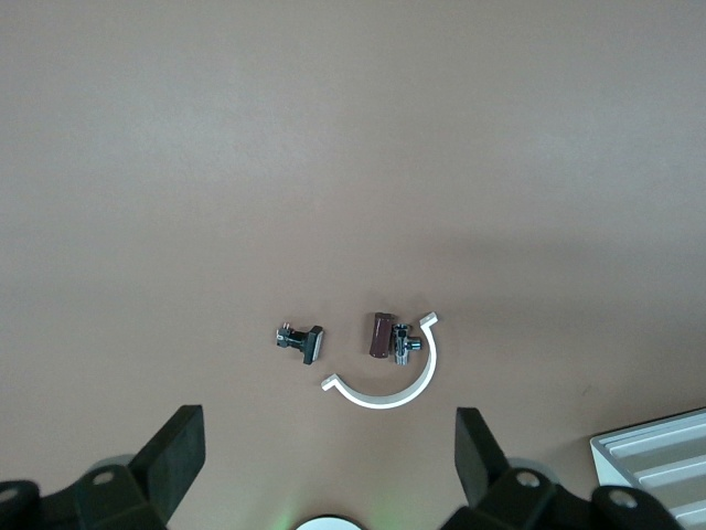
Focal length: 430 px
more distant of the spot at <680, 401> / the spot at <106, 39>	the spot at <680, 401>
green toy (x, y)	green toy not found
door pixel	can't see any door
the spot at <242, 123> z distance from camera	22.6 in
